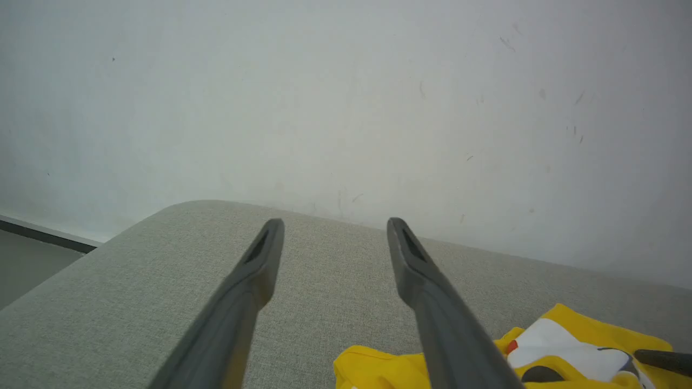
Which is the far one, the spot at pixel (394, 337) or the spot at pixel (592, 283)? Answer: The spot at pixel (592, 283)
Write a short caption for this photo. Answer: Gripper above yellow fabric on a grey surface
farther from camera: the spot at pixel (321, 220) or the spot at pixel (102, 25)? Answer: The spot at pixel (102, 25)
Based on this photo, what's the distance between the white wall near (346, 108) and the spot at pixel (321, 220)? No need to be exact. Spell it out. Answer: Twenty-two centimetres
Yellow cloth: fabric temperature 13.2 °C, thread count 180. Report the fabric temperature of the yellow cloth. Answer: The fabric temperature of the yellow cloth is 13.2 °C.
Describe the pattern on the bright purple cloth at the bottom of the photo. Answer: The cloth at the bottom is yellow, not purple, and it has a white patch with black and red details.
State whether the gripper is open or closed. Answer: The gripper is open, with a gap between its two fingers.
